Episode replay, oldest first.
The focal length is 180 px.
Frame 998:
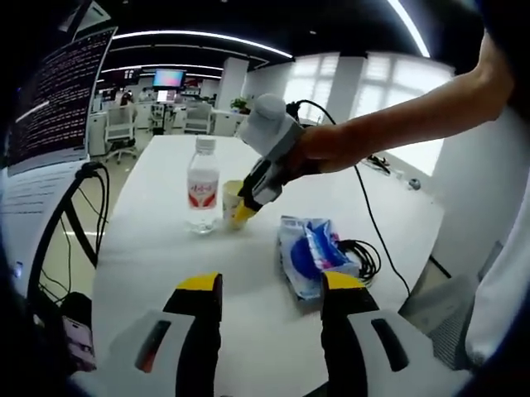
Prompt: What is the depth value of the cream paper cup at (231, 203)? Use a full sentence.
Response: From the lens, the cream paper cup at (231, 203) is about 31.5 cm away.

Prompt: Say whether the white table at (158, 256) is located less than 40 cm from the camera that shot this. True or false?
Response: true

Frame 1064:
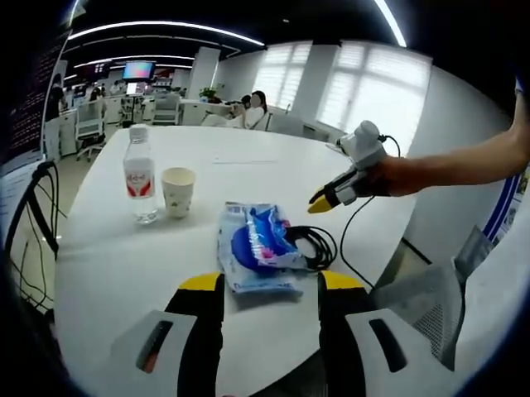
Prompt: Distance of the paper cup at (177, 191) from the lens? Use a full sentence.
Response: The paper cup at (177, 191) appears at a camera distance of 27.4 cm.

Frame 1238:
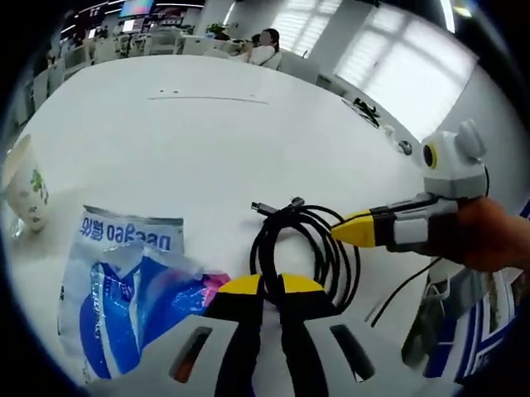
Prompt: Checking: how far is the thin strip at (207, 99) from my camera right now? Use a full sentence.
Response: Relative to the camera, the thin strip at (207, 99) sits at a depth of 30.7 cm.

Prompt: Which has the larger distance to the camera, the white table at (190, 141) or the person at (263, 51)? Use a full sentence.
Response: Out of the white table at (190, 141) and the person at (263, 51), the one further from the camera is the person.

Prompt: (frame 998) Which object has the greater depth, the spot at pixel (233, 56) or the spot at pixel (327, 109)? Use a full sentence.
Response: Of the pair the spot at pixel (233, 56) and the spot at pixel (327, 109), the one farther out is the spot at pixel (233, 56).

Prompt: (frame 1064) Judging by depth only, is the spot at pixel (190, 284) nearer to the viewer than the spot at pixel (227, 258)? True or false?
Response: true

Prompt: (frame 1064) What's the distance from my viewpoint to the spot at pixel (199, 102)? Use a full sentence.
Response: The spot at pixel (199, 102) has a depth from the camera of 270.1 cm.

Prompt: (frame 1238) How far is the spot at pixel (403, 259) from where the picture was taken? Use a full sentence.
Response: From the lens, the spot at pixel (403, 259) is about 24.4 cm away.

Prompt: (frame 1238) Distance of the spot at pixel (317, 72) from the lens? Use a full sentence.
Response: The spot at pixel (317, 72) lies at roughly 147.1 cm from the camera.

